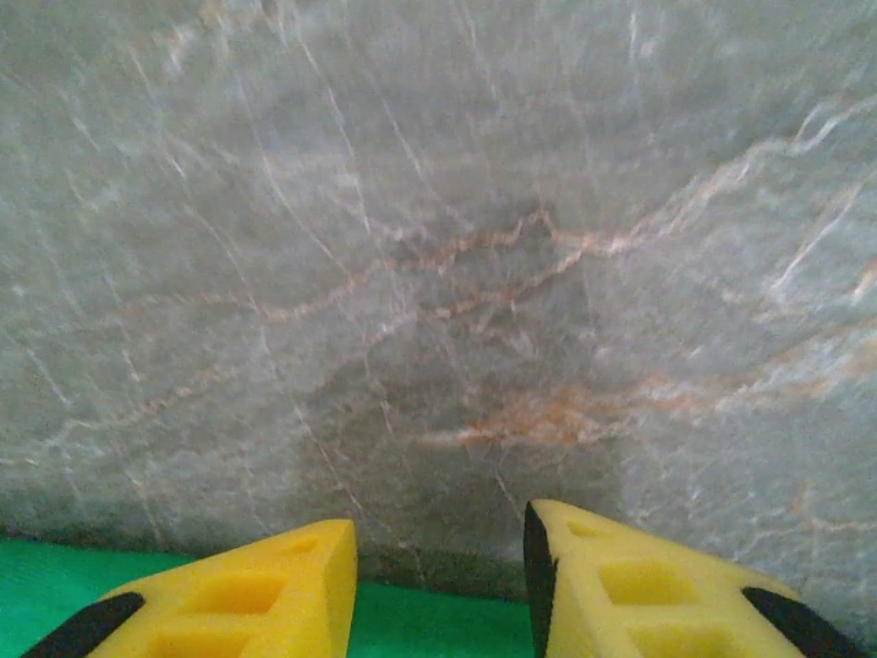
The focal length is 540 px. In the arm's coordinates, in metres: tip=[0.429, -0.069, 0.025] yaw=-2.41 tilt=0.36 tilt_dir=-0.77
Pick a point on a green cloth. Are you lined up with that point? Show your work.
Green cloth: pixel (50, 581)
Where the gripper would land: (440, 509)
Gap right in the picture ~ -0.071 m
Gap up in the picture ~ -0.010 m
Picture right, in the arm's axes = (cos(yaw), sin(yaw)) = (cos(-2.41), sin(-2.41)) = (-0.744, -0.668)
Picture up, in the arm's axes = (-sin(yaw), cos(yaw)) = (0.668, -0.744)
Move = gap right * picture right + gap up * picture up = -0.071 * (-0.744, -0.668) + (-0.010) * (0.668, -0.744) = (0.046, 0.055) m
Target = tip + move = (0.429, -0.069) + (0.046, 0.055) = (0.475, -0.014) m
Length of the move = sqrt(0.046**2 + 0.055**2) = 0.072 m
Lined up (within 0.02 m)? 0.072 >= 0.02, so no
